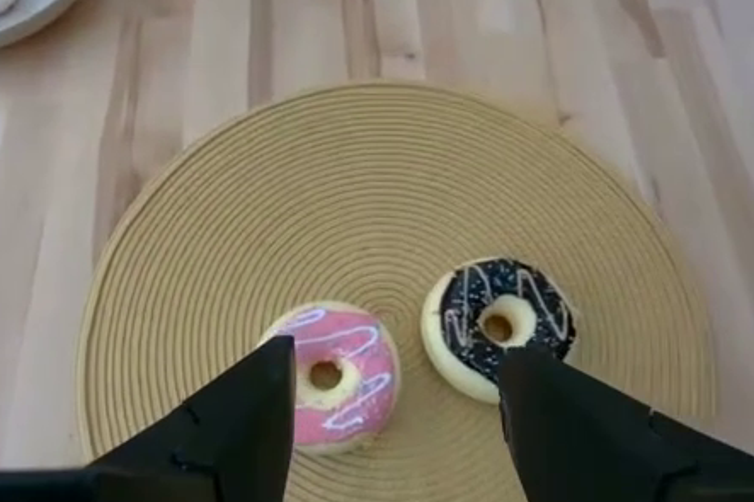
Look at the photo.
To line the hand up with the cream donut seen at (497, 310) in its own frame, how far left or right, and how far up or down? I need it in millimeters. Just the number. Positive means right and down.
(69, 72)

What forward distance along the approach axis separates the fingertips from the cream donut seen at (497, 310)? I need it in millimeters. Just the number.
184

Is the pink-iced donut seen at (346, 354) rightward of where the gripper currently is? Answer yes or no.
no

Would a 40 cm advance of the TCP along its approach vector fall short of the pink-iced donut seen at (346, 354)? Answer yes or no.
no

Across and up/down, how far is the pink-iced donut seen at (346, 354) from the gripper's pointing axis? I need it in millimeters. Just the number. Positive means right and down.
(-15, 88)

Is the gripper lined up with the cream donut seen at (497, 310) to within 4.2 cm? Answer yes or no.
no

